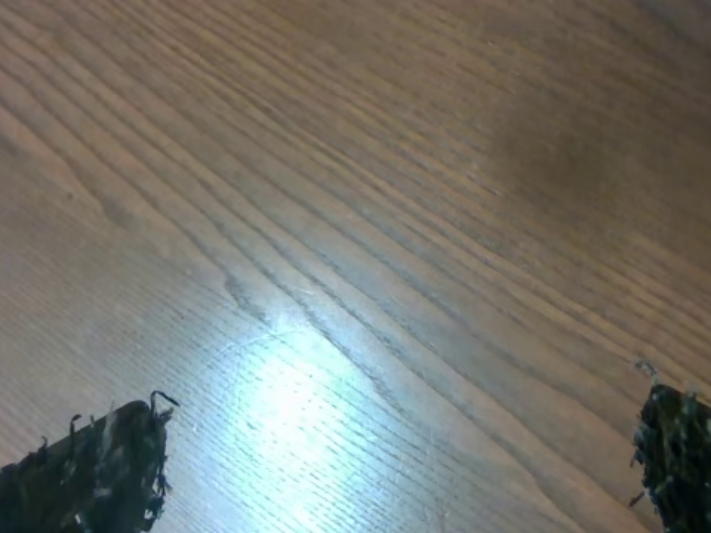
**I'd like the distance from the camera to the spot at x=584, y=116.
a) 10.2 centimeters b) 5.4 centimeters c) 19.4 centimeters**
c)

**Identify whichever of the spot at x=25, y=287 and the spot at x=190, y=107 lies farther from the camera.
a) the spot at x=190, y=107 b) the spot at x=25, y=287**
b)

**What distance separates the spot at x=283, y=357 from the spot at x=397, y=85?
a) 8.5 centimeters b) 23.8 centimeters c) 14.3 centimeters d) 39.7 centimeters**
c)

**Guess how far the spot at x=397, y=85 is from the lens.
a) 5.3 centimeters b) 43.3 centimeters c) 10.7 centimeters d) 21.5 centimeters**
d)

**how far away is the spot at x=302, y=422 from the spot at x=190, y=107
a) 7.9 centimeters b) 16.9 centimeters**
b)

**How far does the camera sit from the spot at x=302, y=422?
a) 24.8 centimeters b) 39.5 centimeters**
a)

**What's the distance from my viewpoint to the spot at x=283, y=357?
a) 40.5 centimeters b) 109.8 centimeters c) 66.7 centimeters d) 24.6 centimeters**
d)

